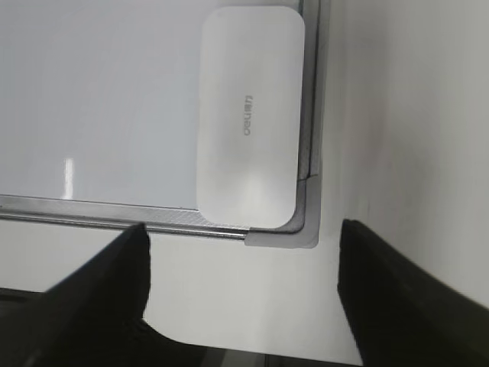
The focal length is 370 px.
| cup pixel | Not in frame. |
| eraser in frame | Yes. |
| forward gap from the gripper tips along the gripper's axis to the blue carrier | Not in this picture. |
| claw tip to the grey corner cap distance | 12.6 centimeters. |
